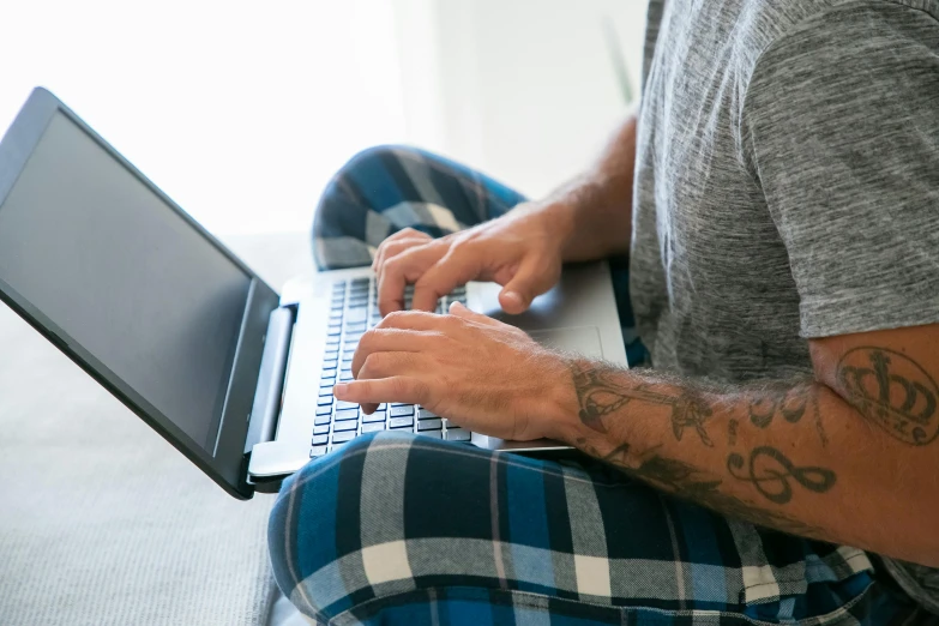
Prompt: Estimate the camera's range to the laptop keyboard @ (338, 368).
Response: 1354 millimeters, roughly.

